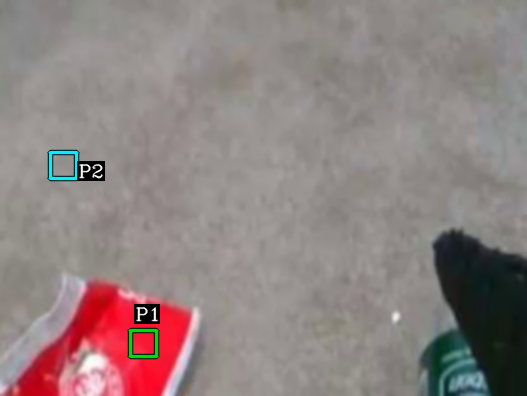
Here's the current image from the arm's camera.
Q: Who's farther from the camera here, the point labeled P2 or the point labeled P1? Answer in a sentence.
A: Of the point labeled P2 and the point labeled P1, the one farther from the camera is the point labeled P2.
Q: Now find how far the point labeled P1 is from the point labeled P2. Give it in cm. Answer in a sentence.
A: The estimated distance from the point labeled P1 to the point labeled P2 is 22.2 centimeters.
